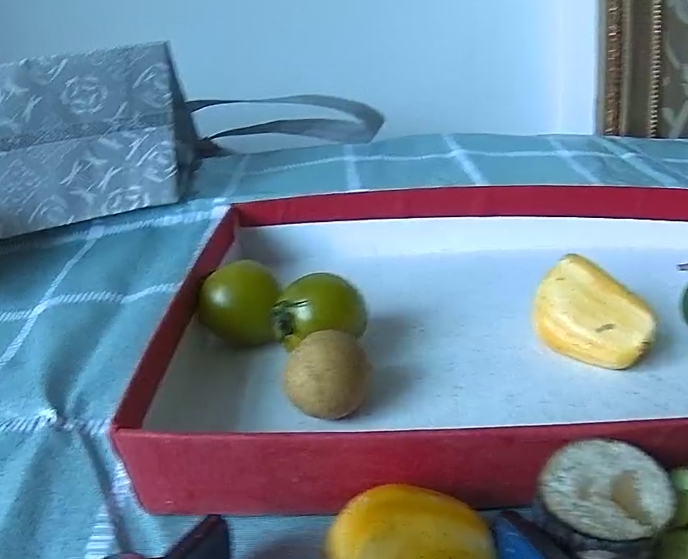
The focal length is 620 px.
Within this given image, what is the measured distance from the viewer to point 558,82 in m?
0.682

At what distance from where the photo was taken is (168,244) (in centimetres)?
36.4

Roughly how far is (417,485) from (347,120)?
420 mm

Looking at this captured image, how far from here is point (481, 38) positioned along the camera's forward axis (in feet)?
2.169

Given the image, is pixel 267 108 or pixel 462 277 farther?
pixel 267 108

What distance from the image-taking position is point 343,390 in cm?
19.3

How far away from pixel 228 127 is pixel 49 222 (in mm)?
199

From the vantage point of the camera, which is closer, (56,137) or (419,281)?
(419,281)

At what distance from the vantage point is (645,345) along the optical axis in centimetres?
20.9

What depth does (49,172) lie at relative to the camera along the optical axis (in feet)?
1.299

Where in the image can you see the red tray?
(533, 469)

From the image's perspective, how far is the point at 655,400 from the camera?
0.201m

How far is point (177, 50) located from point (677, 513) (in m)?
0.672

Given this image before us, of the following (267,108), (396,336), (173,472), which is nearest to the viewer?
(173,472)

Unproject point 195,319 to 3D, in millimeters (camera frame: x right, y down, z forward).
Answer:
(-59, 15, 243)

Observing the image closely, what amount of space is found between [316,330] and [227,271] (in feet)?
0.168

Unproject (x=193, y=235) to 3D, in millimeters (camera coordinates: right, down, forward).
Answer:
(-92, -28, 374)

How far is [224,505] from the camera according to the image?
167mm
